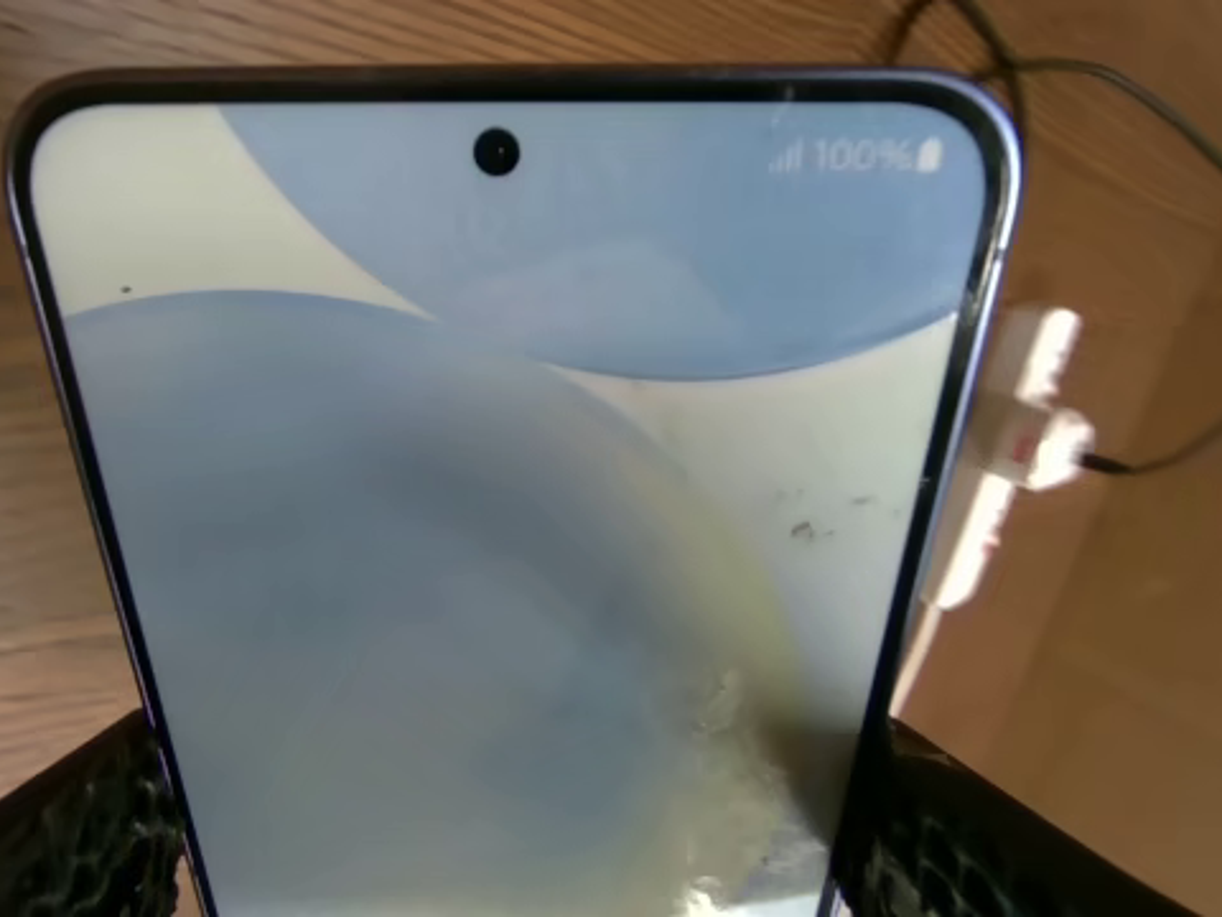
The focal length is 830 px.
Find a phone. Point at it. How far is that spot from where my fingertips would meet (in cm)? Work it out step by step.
Where the fingertips would meet: at (518, 753), depth ≈ 9.5 cm
Phone: at (515, 332), depth ≈ 6.6 cm
Ahead = object depth - fingertip depth = 6.6 - 9.5 = -2.9 cm
Right of the fingertips ≈ 0.0 cm
Down from the fingertips ≈ -4.4 cm
Straight-line distance = sqrt(ahead^2 + right^2 + down^2) = sqrt((-2.9)^2 + 0.0^2 + (-4.4)^2) = 5.3 cm
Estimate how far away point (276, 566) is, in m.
0.077
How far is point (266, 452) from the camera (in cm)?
7.2
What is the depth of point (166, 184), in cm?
6.3
